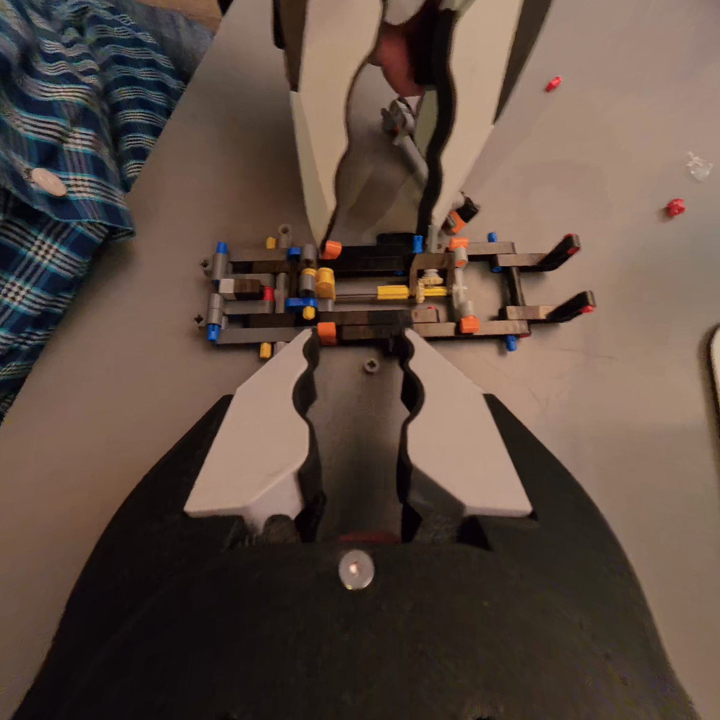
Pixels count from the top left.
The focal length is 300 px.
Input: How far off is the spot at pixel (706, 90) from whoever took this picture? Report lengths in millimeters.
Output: Estimated at 229 millimeters.
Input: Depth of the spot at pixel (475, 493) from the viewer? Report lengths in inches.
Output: I'd say 2.6 inches.
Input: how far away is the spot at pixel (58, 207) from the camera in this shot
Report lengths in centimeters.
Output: The camera is 12.4 centimeters from the spot at pixel (58, 207).
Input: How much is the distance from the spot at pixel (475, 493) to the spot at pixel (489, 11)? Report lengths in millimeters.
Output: Best guess: 165 millimeters.
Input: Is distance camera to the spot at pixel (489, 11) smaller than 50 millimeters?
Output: no
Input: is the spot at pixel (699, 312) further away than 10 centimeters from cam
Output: yes
